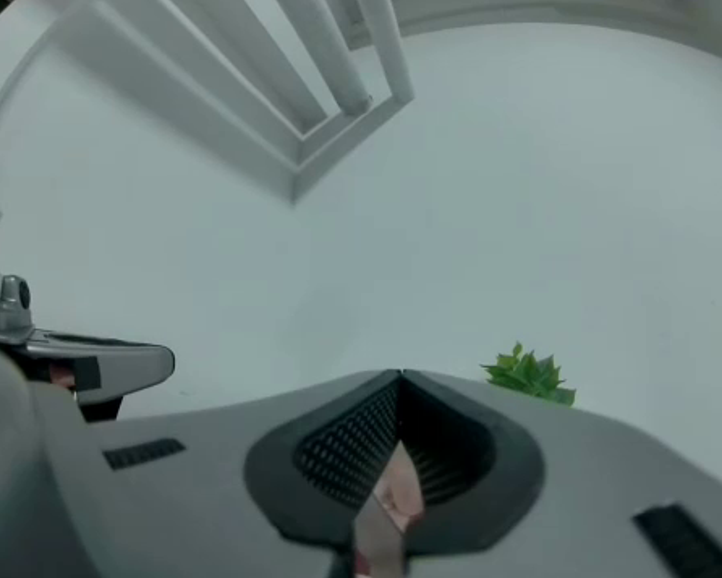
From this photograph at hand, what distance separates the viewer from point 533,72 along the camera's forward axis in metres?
0.583

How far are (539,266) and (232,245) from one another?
2.982 feet

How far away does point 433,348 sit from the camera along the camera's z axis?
685mm

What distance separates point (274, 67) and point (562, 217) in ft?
3.700

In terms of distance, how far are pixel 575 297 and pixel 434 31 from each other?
1.356 m

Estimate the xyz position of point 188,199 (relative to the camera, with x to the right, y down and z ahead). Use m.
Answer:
(-0.465, -0.216, 0.567)

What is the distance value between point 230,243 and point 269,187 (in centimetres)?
27.6

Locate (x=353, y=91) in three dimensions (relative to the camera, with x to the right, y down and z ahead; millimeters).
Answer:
(-54, -749, 760)

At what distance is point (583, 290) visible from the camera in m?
0.523

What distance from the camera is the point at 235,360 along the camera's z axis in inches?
27.80

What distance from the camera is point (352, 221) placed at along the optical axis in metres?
0.823

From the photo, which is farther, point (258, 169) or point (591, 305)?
point (258, 169)

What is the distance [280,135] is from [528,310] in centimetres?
108.6

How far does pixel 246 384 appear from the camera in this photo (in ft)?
2.409

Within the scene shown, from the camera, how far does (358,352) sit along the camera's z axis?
774 millimetres

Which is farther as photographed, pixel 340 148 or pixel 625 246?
pixel 340 148

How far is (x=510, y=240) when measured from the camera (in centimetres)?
61.7

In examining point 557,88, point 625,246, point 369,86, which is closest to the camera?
point 625,246

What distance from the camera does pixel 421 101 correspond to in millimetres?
763

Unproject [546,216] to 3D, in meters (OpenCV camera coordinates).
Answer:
(0.548, -0.204, 0.575)

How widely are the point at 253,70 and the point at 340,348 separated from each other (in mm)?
1045

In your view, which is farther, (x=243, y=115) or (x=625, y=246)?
(x=243, y=115)

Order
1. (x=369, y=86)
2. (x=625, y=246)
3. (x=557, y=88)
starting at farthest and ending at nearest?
(x=369, y=86) → (x=557, y=88) → (x=625, y=246)
